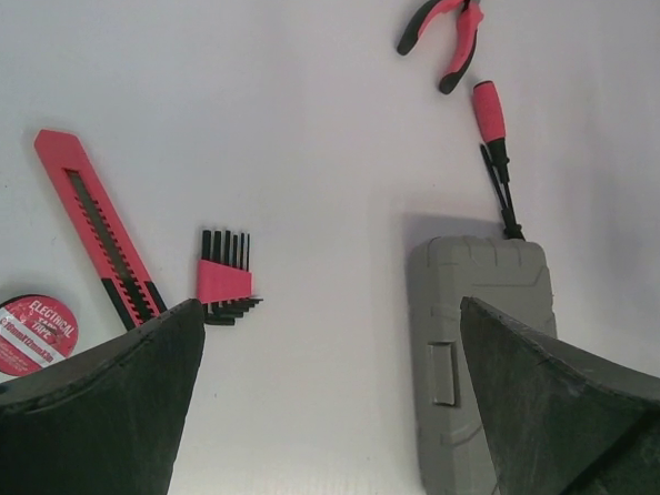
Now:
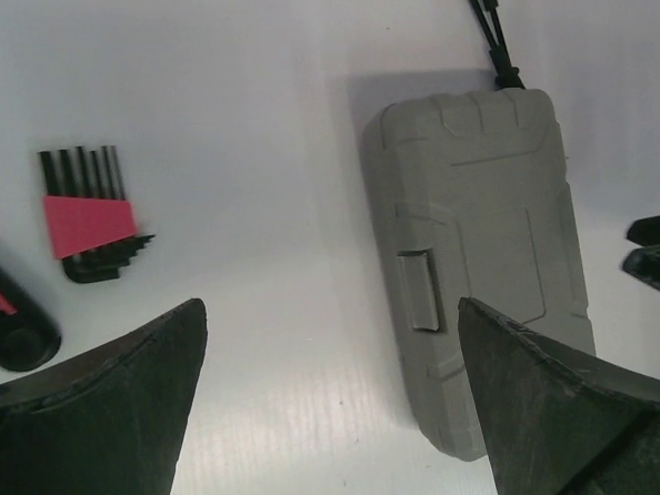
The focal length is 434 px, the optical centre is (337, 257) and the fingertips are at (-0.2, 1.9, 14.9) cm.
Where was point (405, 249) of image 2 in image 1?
[435, 340]
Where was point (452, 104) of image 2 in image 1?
[477, 244]
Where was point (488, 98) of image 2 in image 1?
[501, 243]
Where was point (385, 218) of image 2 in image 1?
[421, 316]
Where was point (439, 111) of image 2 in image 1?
[468, 247]
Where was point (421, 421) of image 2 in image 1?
[429, 487]
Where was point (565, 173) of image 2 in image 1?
[551, 305]
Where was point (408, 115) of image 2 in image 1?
[447, 247]
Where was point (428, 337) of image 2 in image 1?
[445, 410]
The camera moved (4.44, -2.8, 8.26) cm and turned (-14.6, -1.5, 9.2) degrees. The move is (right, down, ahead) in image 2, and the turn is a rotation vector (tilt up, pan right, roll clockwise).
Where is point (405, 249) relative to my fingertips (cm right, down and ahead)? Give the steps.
In image 1: (435, 340)
Lens distortion: small
Corrected for the turn = (435, 340) rotated by (14.6, 1.5, -9.2) degrees = (449, 211)
Parallax in x = 449 - 405 = 44 px
Pixels from centre = 449 - 337 = 112 px
Depth = (focal length × move right - pixels from centre × move ahead) / parallax = (434 × 4.44 - 112 × 8.26) / 44 = (1926.96 - 925.12) / 44 = 1001.84 / 44 = 22.8 cm
Right of the camera = (x - centre x) × depth / focal length = (405 - 337) × 22.8 / 434 = 3.6 cm
Down from the camera = (y - centre y) × depth / focal length = (249 - 257) × 22.8 / 434 = -0.4 cm
Offset = (right, down, depth) - fingertips = (3.6, -0.4, 22.8) - (-0.2, 1.9, 14.9) = (3.8, -2.3, 7.9) cm
Would the fingertips close on that exact spot? no
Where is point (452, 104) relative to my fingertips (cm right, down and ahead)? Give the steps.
In image 1: (477, 244)
Lens distortion: small
Corrected for the turn = (477, 244) rotated by (14.6, 1.5, -9.2) degrees = (483, 105)
Parallax in x = 483 - 452 = 31 px
Pixels from centre = 483 - 337 = 146 px
Depth = (focal length × move right - pixels from centre × move ahead) / parallax = (434 × 4.44 - 146 × 8.26) / 31 = (1926.96 - 1205.96) / 31 = 721 / 31 = 23.3 cm
Right of the camera = (x - centre x) × depth / focal length = (452 - 337) × 23.3 / 434 = 6.2 cm
Down from the camera = (y - centre y) × depth / focal length = (104 - 257) × 23.3 / 434 = -8.2 cm
Offset = (right, down, depth) - fingertips = (6.2, -8.2, 23.3) - (-0.2, 1.9, 14.9) = (6.4, -10.1, 8.4) cm
Would the fingertips close on that exact spot? no
